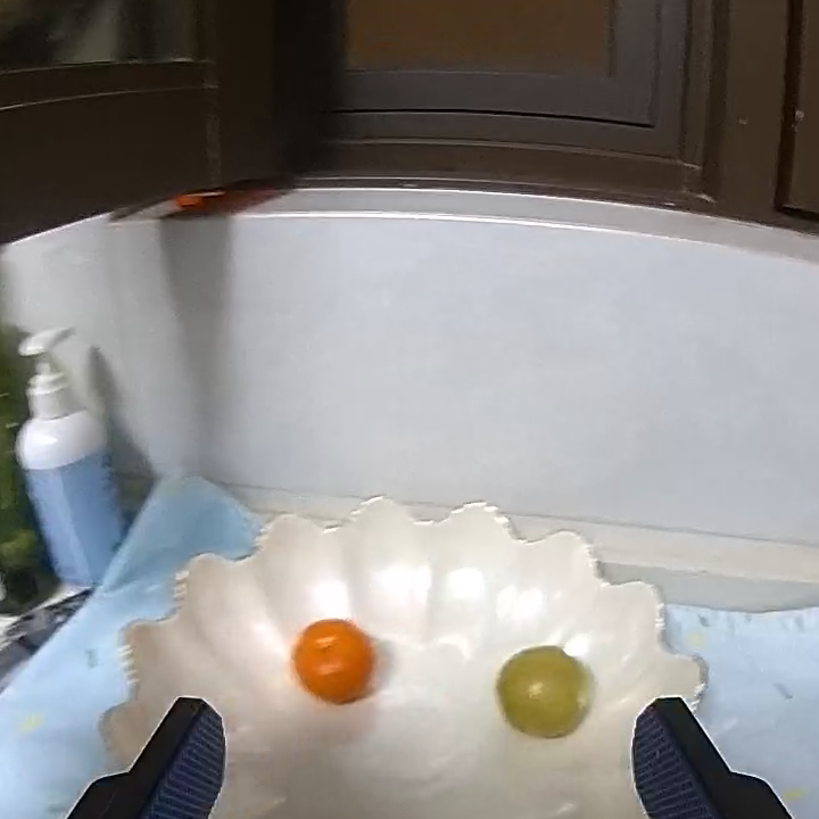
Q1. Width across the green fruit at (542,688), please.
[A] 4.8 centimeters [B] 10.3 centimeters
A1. A

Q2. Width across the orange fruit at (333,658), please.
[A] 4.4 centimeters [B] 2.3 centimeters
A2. A

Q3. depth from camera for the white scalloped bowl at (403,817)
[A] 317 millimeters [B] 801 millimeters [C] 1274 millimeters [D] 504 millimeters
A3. A

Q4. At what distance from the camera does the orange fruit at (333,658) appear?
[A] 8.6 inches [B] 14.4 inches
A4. B

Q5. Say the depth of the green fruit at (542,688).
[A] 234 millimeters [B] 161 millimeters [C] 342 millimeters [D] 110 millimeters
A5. C

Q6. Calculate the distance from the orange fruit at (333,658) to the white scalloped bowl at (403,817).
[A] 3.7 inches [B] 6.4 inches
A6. A

